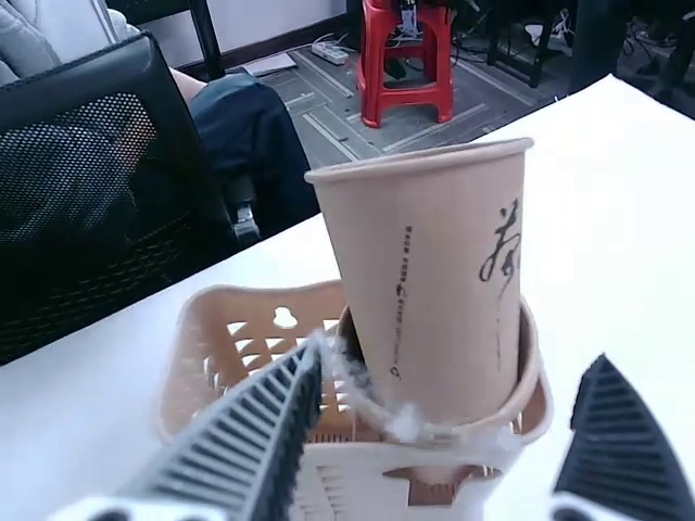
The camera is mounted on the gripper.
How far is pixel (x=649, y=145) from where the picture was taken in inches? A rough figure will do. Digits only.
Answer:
21
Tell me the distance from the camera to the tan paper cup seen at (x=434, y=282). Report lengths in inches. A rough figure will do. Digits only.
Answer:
5
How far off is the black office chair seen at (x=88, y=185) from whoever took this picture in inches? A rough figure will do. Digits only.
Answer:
18
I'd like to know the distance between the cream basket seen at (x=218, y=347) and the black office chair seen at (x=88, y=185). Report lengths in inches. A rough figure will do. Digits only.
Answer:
12
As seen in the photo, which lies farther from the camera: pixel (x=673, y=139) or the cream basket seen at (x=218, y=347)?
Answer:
pixel (x=673, y=139)
